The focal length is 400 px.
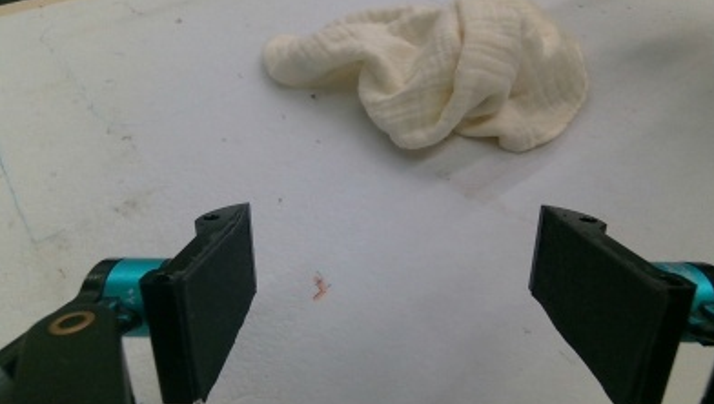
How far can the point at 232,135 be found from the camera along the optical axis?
0.768 feet

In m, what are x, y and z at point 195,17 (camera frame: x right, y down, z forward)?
(-0.133, -0.153, 0.327)

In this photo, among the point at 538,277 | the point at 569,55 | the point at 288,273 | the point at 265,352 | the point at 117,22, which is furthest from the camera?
the point at 117,22

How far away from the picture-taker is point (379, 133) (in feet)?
0.782

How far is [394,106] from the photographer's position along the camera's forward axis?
224 millimetres

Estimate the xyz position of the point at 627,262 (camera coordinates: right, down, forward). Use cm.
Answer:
(5.0, 1.1, 7.3)

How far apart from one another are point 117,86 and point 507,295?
10.66 inches

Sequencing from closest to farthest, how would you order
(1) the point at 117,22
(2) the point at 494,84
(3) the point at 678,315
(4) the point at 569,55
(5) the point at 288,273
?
(3) the point at 678,315
(5) the point at 288,273
(2) the point at 494,84
(4) the point at 569,55
(1) the point at 117,22

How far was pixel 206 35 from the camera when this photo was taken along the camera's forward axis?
1.014ft

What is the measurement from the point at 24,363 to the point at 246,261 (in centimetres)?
4.9

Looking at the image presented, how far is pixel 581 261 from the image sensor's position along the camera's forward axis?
8.4cm

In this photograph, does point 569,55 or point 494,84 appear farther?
point 569,55

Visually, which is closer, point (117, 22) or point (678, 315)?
point (678, 315)

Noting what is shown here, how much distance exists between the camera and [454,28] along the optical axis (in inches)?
8.62

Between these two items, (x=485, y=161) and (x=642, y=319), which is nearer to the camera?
(x=642, y=319)

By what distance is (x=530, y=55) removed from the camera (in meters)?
0.228

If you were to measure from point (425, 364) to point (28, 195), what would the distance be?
21.3 cm

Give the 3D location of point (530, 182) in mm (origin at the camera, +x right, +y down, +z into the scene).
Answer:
(95, -10, 215)

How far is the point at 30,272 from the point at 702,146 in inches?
14.38

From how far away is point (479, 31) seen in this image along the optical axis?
0.697 ft

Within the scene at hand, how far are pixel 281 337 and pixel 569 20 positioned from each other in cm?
35.1

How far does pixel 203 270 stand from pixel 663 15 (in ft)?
1.460

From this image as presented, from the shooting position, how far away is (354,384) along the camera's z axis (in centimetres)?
14.6
